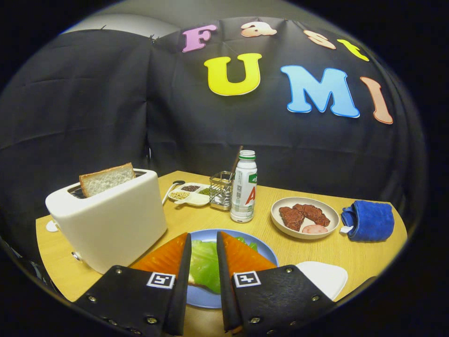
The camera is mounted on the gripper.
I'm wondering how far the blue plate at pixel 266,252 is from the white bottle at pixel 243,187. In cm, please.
~17.2 cm.
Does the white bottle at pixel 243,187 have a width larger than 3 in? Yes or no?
No.
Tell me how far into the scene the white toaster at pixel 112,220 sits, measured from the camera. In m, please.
~0.174 m.
